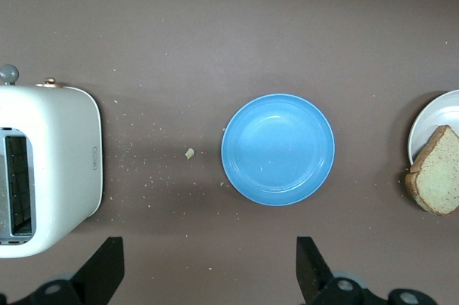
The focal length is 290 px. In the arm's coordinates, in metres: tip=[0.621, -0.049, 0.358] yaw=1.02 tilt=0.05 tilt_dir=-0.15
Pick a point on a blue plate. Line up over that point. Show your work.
Blue plate: pixel (277, 143)
Where the gripper would land: (219, 138)
Error right in the picture ~ 0.104 m
Error up in the picture ~ -0.010 m
Picture right, in the arm's axes = (cos(yaw), sin(yaw)) = (cos(1.02), sin(1.02)) = (0.523, 0.852)
Picture up, in the arm's axes = (-sin(yaw), cos(yaw)) = (-0.852, 0.523)
Move = error right * picture right + error up * picture up = 0.104 * (0.523, 0.852) + (-0.010) * (-0.852, 0.523) = (0.063, 0.083) m
Target = tip + move = (0.621, -0.049) + (0.063, 0.083) = (0.684, 0.034) m
Length of the move = sqrt(0.063**2 + 0.083**2) = 0.104 m
Lined up already (within 0.02 m)? 0.104 >= 0.02, so no
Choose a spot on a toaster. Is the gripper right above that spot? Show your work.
Toaster: pixel (44, 142)
Where the gripper would land: (219, 138)
Error right in the picture ~ -0.213 m
Error up in the picture ~ 0.026 m
Picture right, in the arm's axes = (cos(yaw), sin(yaw)) = (cos(1.02), sin(1.02)) = (0.523, 0.852)
Picture up, in the arm's axes = (-sin(yaw), cos(yaw)) = (-0.852, 0.523)
Move = error right * picture right + error up * picture up = -0.213 * (0.523, 0.852) + 0.026 * (-0.852, 0.523) = (-0.134, -0.168) m
Target = tip + move = (0.621, -0.049) + (-0.134, -0.168) = (0.487, -0.217) m
Length of the move = sqrt((-0.134)**2 + (-0.168)**2) = 0.215 m
Lined up (within 0.02 m)? 0.215 >= 0.02, so no
